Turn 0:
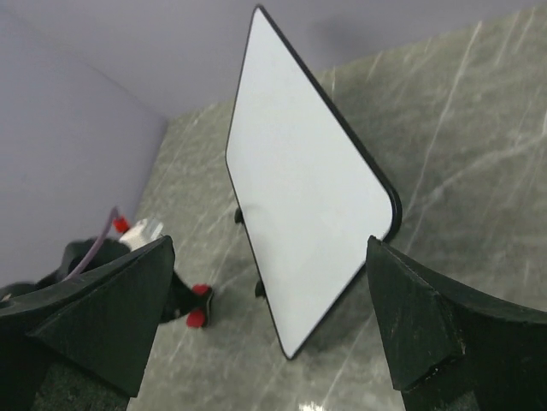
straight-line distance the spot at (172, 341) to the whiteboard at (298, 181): 42.6cm
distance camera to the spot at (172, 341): 61.7cm
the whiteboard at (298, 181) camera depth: 38.5cm
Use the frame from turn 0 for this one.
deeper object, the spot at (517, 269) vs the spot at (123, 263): The spot at (517, 269)
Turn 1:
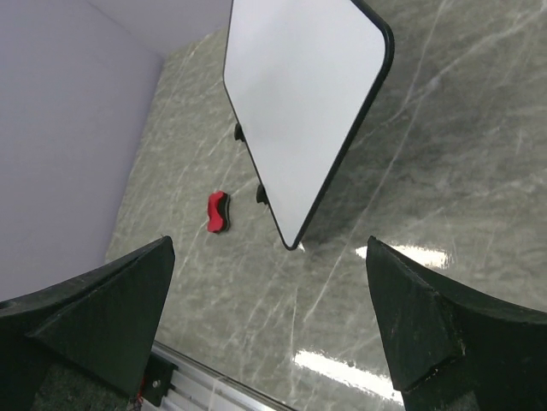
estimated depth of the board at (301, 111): 38.7cm
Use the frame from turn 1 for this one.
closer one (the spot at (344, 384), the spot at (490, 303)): The spot at (490, 303)
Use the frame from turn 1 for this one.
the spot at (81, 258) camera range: 80.5cm
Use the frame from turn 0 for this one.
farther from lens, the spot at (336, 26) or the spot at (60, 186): The spot at (60, 186)
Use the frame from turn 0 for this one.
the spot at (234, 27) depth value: 61.5cm
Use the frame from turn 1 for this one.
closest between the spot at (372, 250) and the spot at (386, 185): The spot at (372, 250)
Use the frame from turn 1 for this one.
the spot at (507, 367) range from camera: 5.7cm
